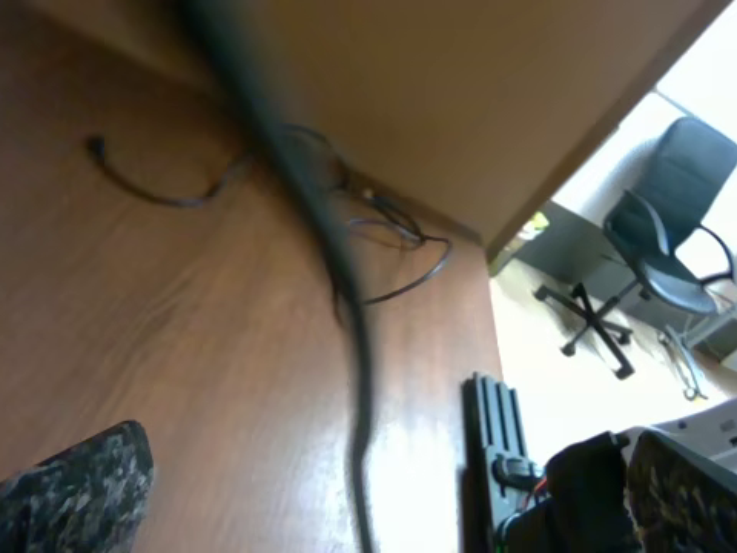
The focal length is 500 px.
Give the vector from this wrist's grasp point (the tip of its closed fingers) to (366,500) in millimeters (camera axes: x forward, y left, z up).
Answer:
(324, 7, -154)

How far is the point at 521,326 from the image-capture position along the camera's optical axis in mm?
2323

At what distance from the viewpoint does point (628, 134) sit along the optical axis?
224.1 centimetres

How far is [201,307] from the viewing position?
1.578 ft

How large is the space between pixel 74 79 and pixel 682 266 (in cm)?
241.2

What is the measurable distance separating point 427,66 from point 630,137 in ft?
6.41

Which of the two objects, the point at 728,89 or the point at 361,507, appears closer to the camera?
the point at 361,507

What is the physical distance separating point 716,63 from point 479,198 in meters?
1.91

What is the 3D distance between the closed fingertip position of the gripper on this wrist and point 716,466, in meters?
0.05

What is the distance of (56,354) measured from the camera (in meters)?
0.39

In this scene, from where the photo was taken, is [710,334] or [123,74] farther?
[710,334]

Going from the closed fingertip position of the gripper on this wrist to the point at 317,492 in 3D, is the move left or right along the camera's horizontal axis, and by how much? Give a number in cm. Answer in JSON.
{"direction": "left", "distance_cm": 4.6}

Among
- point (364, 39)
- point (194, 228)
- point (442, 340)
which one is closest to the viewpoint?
point (194, 228)

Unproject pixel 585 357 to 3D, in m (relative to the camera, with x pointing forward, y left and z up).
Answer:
(2.403, -1.078, -0.400)

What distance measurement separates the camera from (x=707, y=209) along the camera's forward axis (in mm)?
2080

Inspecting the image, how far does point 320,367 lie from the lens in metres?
0.50

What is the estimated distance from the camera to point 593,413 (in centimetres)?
210.2

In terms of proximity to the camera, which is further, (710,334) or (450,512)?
(710,334)

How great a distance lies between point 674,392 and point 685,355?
1.062 feet

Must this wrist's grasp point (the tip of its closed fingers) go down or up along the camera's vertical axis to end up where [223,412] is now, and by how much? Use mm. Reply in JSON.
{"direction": "down", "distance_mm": 78}

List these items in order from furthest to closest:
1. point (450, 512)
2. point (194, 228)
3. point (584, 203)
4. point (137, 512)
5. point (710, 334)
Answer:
point (710, 334), point (584, 203), point (194, 228), point (450, 512), point (137, 512)

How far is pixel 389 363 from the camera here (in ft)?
1.78

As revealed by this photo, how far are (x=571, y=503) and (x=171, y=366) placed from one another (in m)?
0.33

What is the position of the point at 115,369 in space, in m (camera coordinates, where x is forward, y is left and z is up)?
(0.403, 0.198, -0.073)

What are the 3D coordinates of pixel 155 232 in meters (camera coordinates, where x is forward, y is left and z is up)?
(0.522, 0.216, 0.045)

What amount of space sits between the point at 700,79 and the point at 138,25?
7.381ft

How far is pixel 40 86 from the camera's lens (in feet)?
1.96
